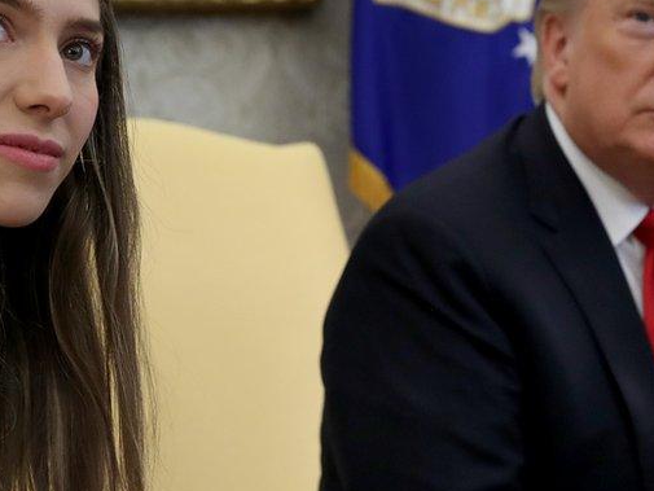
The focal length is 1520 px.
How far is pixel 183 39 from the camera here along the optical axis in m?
4.19

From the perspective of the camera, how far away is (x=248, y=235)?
2.23m

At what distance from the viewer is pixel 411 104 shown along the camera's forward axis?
401 cm

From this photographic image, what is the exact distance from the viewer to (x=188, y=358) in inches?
83.1

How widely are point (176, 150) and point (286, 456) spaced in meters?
0.47

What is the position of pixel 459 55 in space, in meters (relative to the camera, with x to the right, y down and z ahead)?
(0.34, -0.50, 3.98)

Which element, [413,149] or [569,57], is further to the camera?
[413,149]

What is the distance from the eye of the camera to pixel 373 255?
6.37ft

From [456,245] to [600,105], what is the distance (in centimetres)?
35

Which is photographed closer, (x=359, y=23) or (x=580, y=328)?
(x=580, y=328)

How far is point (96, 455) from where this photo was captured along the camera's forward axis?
1.51 meters

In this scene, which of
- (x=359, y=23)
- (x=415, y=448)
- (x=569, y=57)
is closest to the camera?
(x=415, y=448)

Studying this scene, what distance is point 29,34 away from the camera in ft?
4.21

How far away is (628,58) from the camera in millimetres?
2112

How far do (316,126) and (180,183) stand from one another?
220cm

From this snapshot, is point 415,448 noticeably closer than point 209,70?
Yes

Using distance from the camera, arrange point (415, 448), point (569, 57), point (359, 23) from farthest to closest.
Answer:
point (359, 23) > point (569, 57) > point (415, 448)

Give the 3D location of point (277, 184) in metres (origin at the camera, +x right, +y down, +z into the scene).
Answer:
(-0.07, -0.09, 2.31)

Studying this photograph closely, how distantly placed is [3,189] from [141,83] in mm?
2915

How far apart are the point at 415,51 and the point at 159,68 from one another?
71cm

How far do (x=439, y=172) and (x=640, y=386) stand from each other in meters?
0.39

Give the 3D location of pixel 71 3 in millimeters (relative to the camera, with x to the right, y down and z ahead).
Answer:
(-221, -210, 1313)

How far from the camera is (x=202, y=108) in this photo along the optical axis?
425 cm
